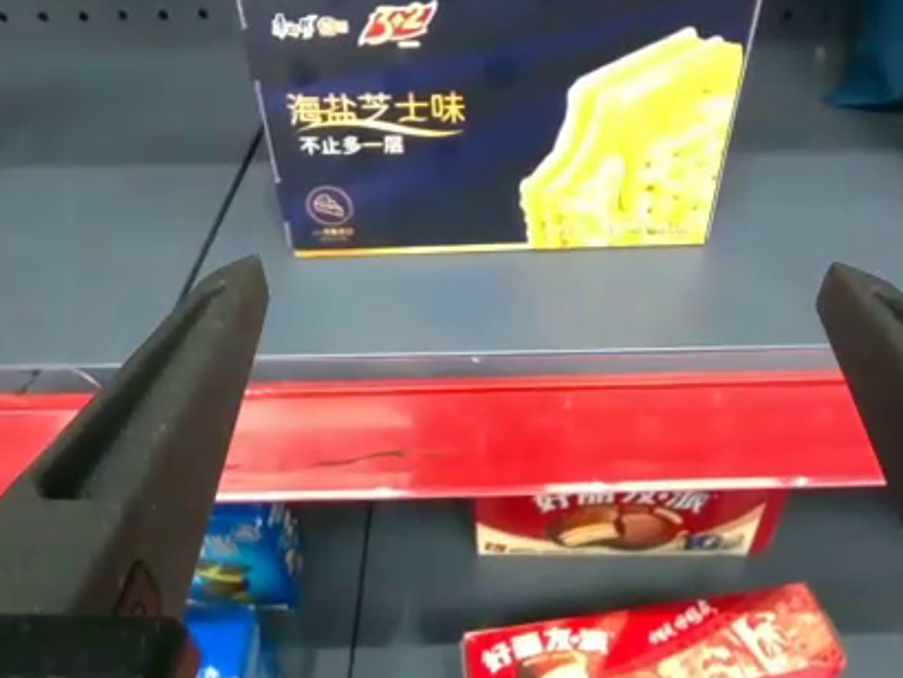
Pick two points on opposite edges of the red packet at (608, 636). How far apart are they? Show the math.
True size ≈ 23.7 cm
Edge pixels: (465, 636), (835, 636)
Size in the image = 835 − 465 = 370 px
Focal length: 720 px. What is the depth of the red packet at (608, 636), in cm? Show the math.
Depth = focal length × true size / size in the image = 720 × 23.7 / 370 = 46.1 cm
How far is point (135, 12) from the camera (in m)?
0.429
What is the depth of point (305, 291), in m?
0.255
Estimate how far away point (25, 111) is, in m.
0.370
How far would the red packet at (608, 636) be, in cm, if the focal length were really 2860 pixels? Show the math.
Depth = focal length × true size / size in the image = 2860 × 23.7 / 370 = 183.2 cm
